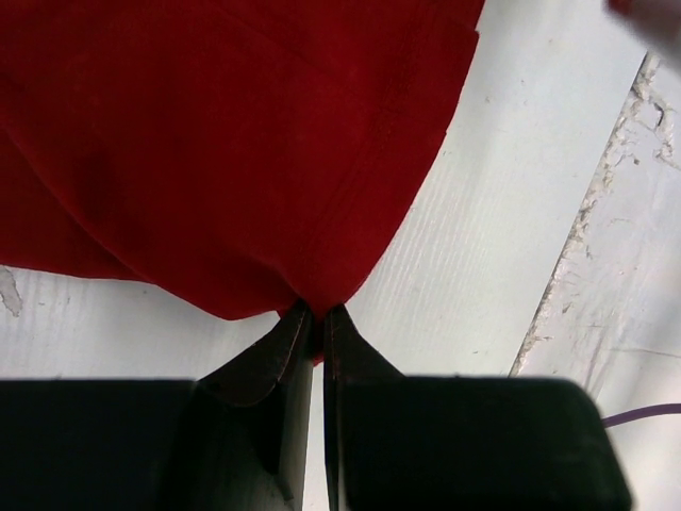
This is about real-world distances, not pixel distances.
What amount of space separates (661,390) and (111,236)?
1.656ft

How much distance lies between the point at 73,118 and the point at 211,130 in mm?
43

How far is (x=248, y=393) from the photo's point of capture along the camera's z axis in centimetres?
7.3

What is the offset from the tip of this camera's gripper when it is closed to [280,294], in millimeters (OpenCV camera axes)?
(-17, -4, 16)

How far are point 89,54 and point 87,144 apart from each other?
0.028 m

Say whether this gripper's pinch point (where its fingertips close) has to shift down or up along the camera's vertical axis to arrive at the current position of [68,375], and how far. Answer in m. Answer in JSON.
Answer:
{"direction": "down", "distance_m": 0.028}

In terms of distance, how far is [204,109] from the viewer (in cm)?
14.8

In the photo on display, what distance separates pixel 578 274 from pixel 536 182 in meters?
0.088

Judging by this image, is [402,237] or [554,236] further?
[554,236]

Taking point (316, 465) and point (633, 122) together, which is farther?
point (633, 122)

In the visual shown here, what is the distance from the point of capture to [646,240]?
1.022 ft

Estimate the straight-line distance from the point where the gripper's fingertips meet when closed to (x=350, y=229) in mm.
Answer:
47

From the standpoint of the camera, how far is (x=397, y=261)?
215mm

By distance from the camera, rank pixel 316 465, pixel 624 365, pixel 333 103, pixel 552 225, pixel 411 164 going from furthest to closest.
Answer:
pixel 624 365
pixel 552 225
pixel 316 465
pixel 411 164
pixel 333 103

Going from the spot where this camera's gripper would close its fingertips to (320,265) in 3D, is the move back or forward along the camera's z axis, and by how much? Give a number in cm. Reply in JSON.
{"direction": "forward", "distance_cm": 2.2}

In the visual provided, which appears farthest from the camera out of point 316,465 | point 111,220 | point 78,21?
point 316,465

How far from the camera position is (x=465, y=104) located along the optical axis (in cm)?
20.4

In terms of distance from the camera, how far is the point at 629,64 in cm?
24.6

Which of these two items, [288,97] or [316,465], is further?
[316,465]

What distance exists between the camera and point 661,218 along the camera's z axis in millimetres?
312

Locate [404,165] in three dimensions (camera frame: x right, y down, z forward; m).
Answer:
(0.032, -0.045, 0.193)

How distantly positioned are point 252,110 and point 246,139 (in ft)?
0.037

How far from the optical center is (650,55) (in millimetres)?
251

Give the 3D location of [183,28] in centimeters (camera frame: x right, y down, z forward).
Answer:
(-5.1, -7.8, 13.7)

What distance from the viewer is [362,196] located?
7.17 inches

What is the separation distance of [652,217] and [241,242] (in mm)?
310

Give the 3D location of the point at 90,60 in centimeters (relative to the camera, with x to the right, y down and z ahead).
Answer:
(-7.7, -6.4, 12.9)
